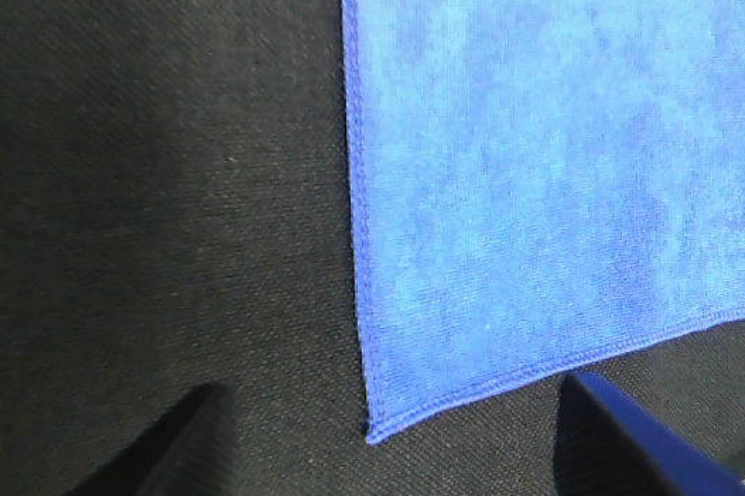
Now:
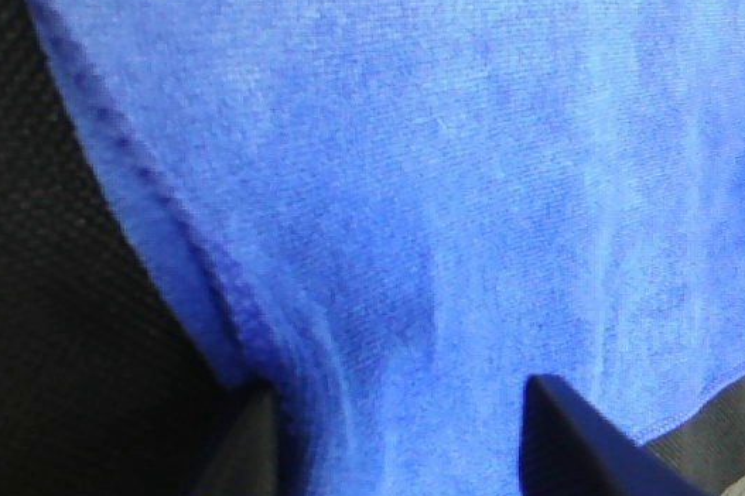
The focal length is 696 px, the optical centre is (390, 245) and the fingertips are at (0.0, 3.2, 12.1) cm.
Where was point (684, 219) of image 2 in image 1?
out of view
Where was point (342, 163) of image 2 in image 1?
[501, 66]
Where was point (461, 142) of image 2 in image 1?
[575, 66]
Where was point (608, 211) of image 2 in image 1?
[685, 133]
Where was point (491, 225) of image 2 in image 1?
[594, 123]
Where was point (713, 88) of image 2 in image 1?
out of view
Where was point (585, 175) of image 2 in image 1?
[662, 103]
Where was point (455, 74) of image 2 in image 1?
[572, 26]
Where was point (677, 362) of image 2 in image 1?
out of view
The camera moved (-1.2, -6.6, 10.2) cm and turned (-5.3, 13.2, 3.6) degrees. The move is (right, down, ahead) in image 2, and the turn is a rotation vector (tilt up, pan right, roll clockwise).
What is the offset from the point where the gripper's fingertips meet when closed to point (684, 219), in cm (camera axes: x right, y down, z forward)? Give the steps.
Same point in image 1: out of view, so can't triangulate
Estimated depth: about 22.4 cm
Right of the camera = (x - centre x) * depth / focal length = (684 - 390) * 22.4 / 696 = 9.5 cm
Down from the camera = (y - centre y) * depth / focal length = (219 - 245) * 22.4 / 696 = -0.8 cm
Offset = (right, down, depth) - fingertips = (9.5, -0.8, 22.4) - (0.0, 3.2, 12.1) = (9.5, -4.0, 10.3) cm
Is that point where the fingertips would close? no
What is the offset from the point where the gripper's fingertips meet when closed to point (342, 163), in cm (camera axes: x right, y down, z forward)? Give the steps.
Same point in image 1: (501, 66)
Lens distortion: small
Corrected for the turn = (501, 66) rotated by (5.3, -13.2, -3.6) degrees = (327, -5)
Disparity in y = -5 - 163 = -168 px
Pixels from centre = -5 - 245 = -250 px
Depth = (focal length * move down - pixels from centre * move ahead) / disparity = (696 * (-6.6) - (-250) * 10.2) / (-168) = (-4593.6 - (-2550)) / (-168) = -2043.6 / (-168) = 12.2 cm
Right of the camera = (x - centre x) * depth / focal length = (342 - 390) * 12.2 / 696 = -0.8 cm
Down from the camera = (y - centre y) * depth / focal length = (163 - 245) * 12.2 / 696 = -1.4 cm
Offset = (right, down, depth) - fingertips = (-0.8, -1.4, 12.2) - (0.0, 3.2, 12.1) = (-0.8, -4.6, 0.1) cm
Is that point where the fingertips would close? no
